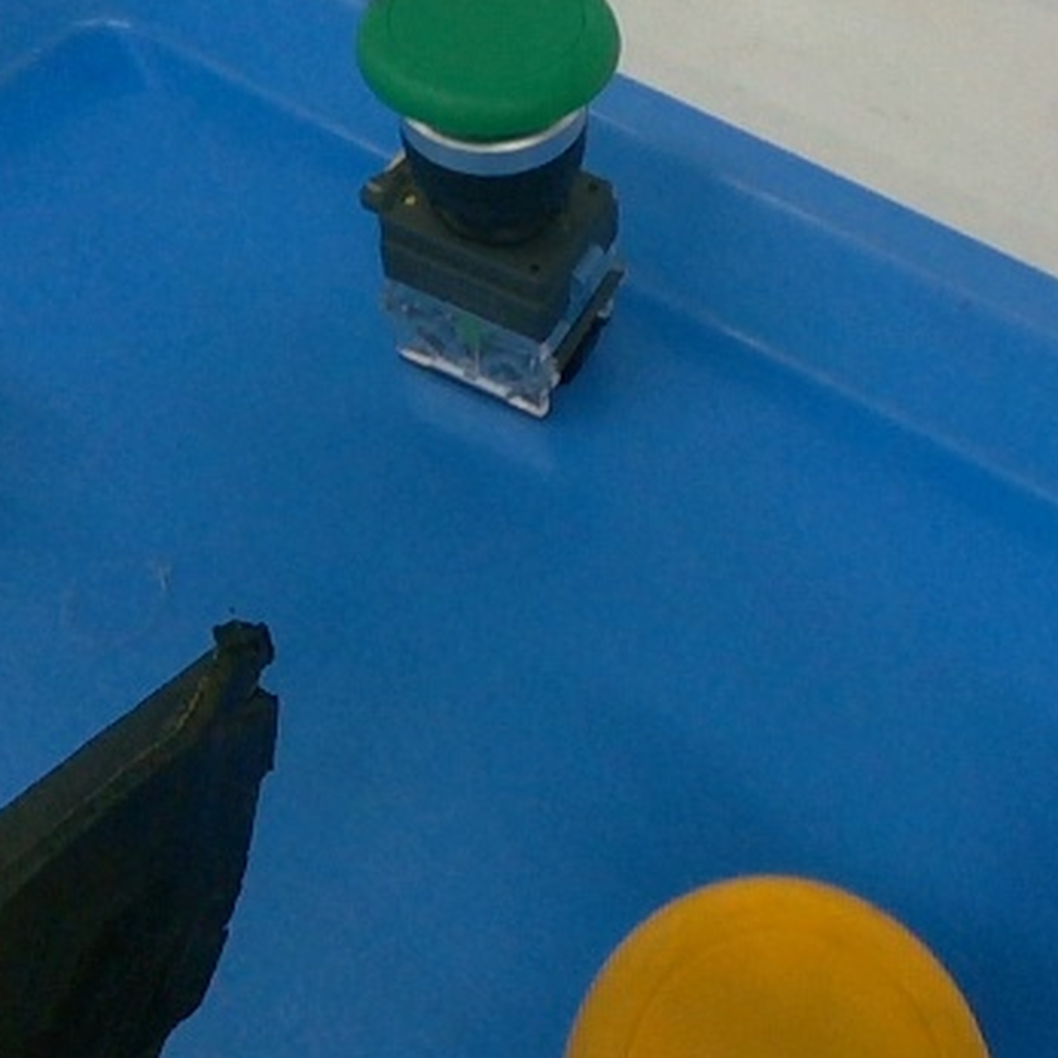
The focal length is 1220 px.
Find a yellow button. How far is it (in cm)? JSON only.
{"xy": [775, 998], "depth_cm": 10.5}
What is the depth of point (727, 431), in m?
0.23
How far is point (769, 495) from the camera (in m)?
0.22
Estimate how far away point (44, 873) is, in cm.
7.1
